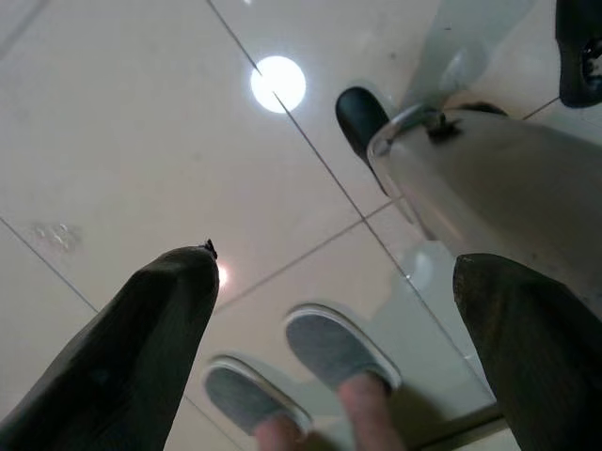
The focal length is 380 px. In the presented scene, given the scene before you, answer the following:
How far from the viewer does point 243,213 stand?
26.88 inches

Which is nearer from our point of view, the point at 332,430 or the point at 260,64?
the point at 260,64

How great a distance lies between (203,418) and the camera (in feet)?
3.084

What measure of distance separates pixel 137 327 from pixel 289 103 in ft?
1.921

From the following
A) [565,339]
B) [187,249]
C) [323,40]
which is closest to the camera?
[565,339]

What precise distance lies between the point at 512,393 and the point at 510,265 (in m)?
0.027

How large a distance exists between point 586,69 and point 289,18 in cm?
42.8

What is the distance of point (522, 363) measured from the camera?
0.243 ft

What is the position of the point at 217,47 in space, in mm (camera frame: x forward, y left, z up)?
(585, 131, 281)

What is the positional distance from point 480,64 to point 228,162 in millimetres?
425

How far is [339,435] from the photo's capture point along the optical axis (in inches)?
35.23

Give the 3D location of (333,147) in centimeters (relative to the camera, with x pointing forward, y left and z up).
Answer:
(62.6, -5.0, 13.4)

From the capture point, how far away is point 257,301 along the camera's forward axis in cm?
75.1

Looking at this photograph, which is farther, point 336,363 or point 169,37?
point 336,363

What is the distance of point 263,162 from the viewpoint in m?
0.645

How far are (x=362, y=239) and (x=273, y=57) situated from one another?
33.3cm

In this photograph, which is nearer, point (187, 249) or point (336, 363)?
point (187, 249)

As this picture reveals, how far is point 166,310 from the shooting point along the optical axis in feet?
0.231

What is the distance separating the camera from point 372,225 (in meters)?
0.663

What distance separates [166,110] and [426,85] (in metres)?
0.419

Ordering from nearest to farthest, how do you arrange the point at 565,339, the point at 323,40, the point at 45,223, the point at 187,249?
the point at 565,339, the point at 187,249, the point at 323,40, the point at 45,223

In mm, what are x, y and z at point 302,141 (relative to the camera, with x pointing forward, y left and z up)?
(627, 1, 144)

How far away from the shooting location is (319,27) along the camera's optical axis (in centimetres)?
56.4
